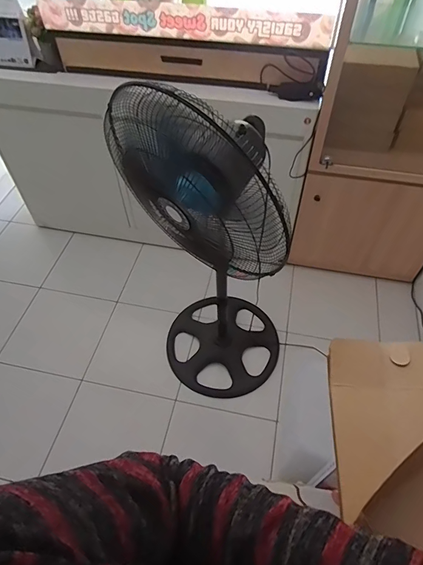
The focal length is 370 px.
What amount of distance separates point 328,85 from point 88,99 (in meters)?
0.960

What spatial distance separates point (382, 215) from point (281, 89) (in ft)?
2.136

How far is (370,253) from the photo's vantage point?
1682mm

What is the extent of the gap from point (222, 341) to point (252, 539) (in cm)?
129.7

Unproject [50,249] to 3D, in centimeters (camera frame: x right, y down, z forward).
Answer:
(-88.3, -17.7, 206.0)

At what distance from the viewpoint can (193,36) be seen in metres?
1.273

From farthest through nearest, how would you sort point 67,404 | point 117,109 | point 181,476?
point 67,404
point 117,109
point 181,476

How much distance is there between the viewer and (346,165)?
4.596 ft

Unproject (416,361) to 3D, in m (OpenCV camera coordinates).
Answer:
(0.222, 0.085, 0.405)

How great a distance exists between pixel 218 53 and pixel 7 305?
157.0cm

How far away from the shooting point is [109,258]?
6.337ft

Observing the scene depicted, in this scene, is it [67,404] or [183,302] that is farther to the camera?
[183,302]

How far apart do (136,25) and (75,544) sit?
1.502 m

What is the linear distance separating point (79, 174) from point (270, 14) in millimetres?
1128

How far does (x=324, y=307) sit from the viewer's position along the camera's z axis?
1705 millimetres

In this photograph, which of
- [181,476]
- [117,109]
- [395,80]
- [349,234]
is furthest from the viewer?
[349,234]

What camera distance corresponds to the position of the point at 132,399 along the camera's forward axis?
4.865ft

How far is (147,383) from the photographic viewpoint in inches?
59.78

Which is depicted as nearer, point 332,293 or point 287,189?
point 287,189

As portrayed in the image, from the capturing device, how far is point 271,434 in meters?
1.354

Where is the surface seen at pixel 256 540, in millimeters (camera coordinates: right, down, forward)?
(32, 183, 265)

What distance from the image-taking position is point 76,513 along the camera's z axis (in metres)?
0.224

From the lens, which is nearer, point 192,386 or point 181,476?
point 181,476
